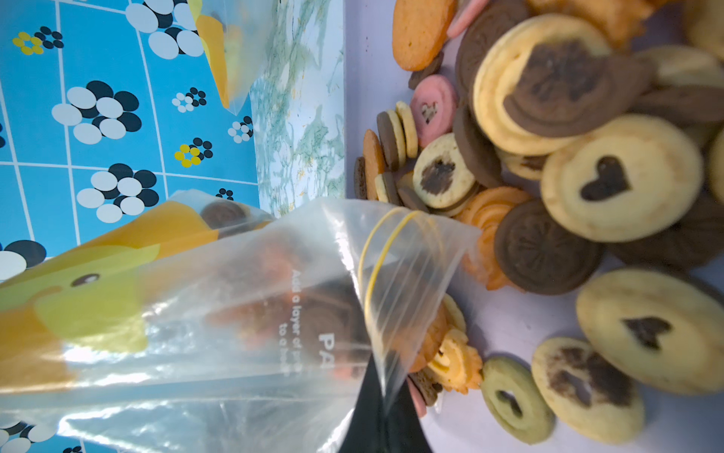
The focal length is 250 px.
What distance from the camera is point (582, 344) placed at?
3.31 inches

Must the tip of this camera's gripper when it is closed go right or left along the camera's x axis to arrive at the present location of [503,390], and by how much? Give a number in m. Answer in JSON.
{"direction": "right", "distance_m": 0.055}

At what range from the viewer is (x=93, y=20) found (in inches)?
18.07

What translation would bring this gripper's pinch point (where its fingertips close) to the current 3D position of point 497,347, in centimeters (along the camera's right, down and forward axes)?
(5.4, 0.2, 1.8)

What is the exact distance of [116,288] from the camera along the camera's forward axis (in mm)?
96

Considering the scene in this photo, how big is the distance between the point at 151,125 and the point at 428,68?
63.9 centimetres

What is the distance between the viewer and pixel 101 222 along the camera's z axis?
19.36 inches

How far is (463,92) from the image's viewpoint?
100mm

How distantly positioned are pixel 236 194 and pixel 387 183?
611 millimetres

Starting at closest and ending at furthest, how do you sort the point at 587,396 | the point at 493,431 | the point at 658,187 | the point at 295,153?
the point at 658,187, the point at 587,396, the point at 493,431, the point at 295,153

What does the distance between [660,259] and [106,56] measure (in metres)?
0.77

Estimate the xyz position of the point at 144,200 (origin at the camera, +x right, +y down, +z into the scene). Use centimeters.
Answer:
(-48.4, -4.2, 52.5)

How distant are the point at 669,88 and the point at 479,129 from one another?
0.04 m

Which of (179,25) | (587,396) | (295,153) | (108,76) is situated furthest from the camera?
(179,25)

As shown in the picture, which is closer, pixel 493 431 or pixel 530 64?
pixel 530 64

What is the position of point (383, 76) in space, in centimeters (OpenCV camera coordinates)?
(0.5, -8.7, 16.1)

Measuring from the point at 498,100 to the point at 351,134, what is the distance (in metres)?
0.14

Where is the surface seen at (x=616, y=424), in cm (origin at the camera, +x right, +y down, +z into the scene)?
(7.2, 5.7, 7.6)

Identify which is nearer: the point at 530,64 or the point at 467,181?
the point at 530,64

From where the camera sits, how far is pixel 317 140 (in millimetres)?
266

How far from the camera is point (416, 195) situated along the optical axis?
11.1 centimetres

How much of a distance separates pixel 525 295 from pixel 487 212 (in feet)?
0.12

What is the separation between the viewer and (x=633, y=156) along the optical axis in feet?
0.20

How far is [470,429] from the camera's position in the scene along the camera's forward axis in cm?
13.1

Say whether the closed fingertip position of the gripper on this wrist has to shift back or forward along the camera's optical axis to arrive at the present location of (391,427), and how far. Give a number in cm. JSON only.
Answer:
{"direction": "back", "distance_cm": 3.3}

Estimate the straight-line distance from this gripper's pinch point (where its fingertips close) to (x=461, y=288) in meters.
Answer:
0.06
